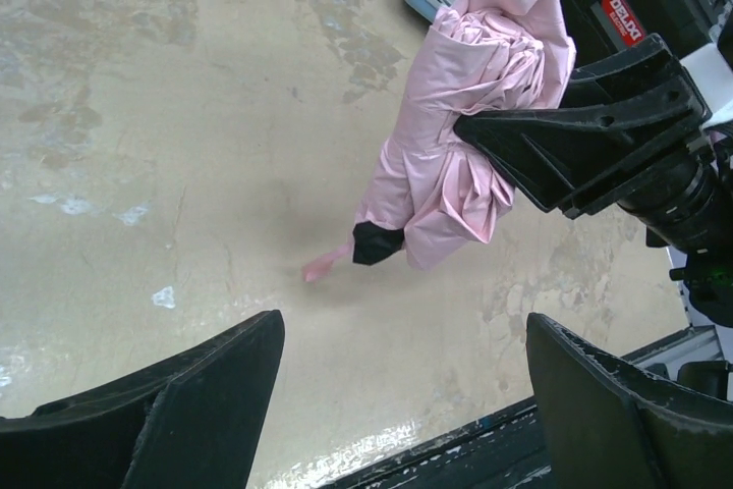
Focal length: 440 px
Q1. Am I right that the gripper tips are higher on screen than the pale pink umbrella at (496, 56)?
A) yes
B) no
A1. B) no

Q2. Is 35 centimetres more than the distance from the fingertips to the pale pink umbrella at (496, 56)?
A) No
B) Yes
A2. B) Yes

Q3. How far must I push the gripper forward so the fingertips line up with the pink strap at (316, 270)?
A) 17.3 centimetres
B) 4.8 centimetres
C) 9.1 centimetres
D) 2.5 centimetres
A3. A) 17.3 centimetres

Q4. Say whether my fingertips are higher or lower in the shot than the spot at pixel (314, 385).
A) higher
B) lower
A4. A) higher

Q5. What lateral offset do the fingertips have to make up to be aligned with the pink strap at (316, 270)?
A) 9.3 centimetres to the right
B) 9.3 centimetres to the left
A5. B) 9.3 centimetres to the left

